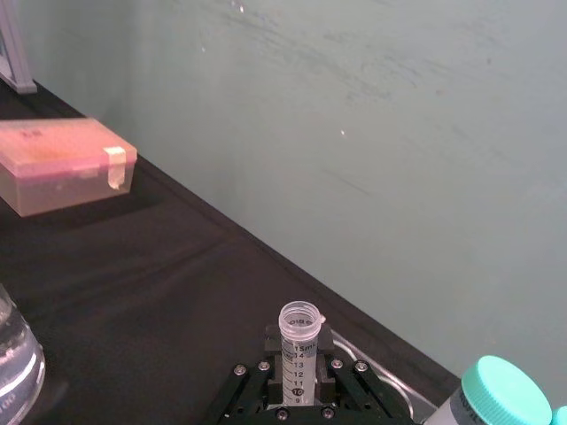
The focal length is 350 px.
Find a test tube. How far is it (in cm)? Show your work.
Location: (299, 316)
Endpoints: (282, 353), (316, 353)
Size in pixels = 316 - 282 = 34 px
True size ≈ 1.4 cm
Distance = focal length · true size / size in pixels = 350 · 1.4 / 34 = 14.4 cm
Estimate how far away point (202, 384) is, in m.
0.244
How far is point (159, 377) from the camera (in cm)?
23.8
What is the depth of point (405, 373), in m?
0.314
